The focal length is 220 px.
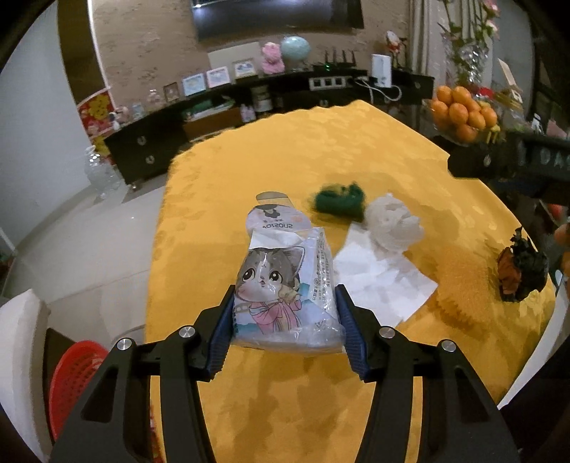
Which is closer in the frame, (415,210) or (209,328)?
(209,328)

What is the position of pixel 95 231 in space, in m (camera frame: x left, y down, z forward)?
(1.208, -0.038, 1.017)

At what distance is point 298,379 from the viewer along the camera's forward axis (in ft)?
0.46

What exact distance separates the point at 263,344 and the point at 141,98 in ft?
6.00

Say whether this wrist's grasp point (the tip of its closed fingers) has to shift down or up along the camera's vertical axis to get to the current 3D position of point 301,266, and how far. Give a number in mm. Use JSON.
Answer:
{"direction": "up", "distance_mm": 21}

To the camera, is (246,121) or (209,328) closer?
(209,328)

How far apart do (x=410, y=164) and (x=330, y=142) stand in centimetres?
15.6

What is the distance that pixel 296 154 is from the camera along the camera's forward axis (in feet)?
1.21

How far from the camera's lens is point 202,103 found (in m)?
1.07

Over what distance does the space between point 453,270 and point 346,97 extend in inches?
53.08

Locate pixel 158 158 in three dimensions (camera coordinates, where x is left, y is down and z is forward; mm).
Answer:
(775, -484, 1130)

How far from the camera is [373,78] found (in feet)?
3.61

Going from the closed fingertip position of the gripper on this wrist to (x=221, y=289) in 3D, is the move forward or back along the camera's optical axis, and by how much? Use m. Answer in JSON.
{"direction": "forward", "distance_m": 0.073}

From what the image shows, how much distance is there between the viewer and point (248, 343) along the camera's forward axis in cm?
8.9

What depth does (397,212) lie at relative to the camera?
169 mm

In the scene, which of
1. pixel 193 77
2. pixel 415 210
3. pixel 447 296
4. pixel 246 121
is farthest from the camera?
pixel 246 121

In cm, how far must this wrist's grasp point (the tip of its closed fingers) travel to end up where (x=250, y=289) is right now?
3.9

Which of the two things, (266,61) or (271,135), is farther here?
(266,61)

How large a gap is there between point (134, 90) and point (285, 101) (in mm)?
1146

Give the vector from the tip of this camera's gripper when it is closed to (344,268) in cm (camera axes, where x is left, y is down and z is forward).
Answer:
(-5.5, -0.6, 6.5)

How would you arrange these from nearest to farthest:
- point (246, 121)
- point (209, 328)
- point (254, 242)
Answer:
point (209, 328) < point (254, 242) < point (246, 121)

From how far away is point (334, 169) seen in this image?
12.57 inches

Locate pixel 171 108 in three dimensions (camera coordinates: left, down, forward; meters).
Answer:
(0.642, -0.730, 0.968)

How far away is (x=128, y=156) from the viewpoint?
3.385 ft

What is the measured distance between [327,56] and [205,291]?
168.9cm

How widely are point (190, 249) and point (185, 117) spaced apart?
1.22 meters

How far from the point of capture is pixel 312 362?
5.86 inches
